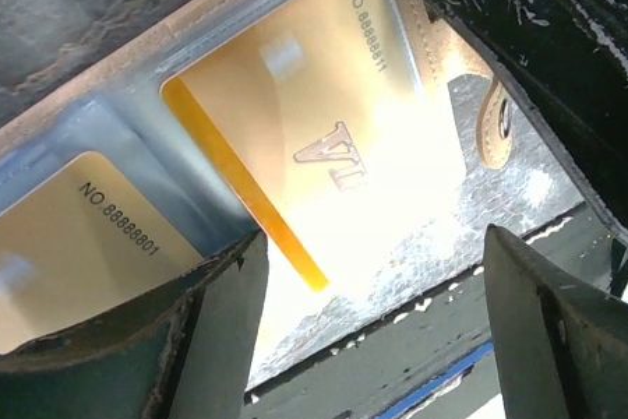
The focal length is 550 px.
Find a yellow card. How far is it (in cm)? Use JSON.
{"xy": [309, 109], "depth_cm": 13.9}
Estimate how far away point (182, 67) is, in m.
0.12
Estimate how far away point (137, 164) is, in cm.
11.8
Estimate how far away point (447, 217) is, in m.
0.20
